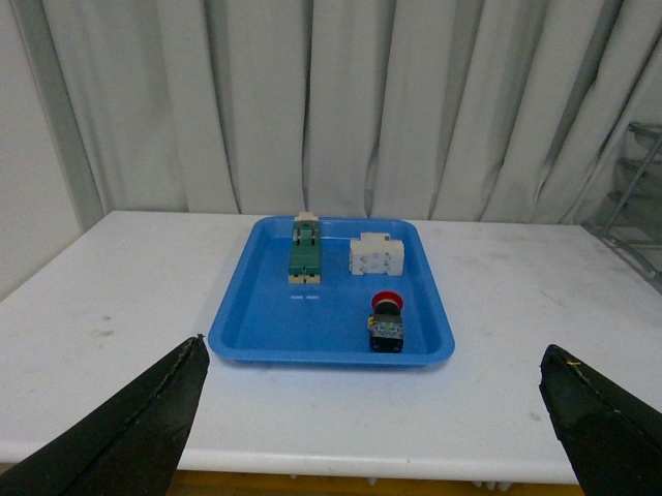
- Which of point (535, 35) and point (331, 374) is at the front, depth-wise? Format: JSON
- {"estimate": "point (331, 374)"}
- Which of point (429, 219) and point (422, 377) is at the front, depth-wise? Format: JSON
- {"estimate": "point (422, 377)"}
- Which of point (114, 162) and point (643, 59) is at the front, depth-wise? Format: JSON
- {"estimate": "point (643, 59)"}
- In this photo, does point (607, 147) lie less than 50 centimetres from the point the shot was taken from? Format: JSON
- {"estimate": false}
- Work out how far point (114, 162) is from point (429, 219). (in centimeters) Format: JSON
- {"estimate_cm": 56.5}
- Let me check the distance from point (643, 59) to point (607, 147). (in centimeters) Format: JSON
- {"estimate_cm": 12.9}
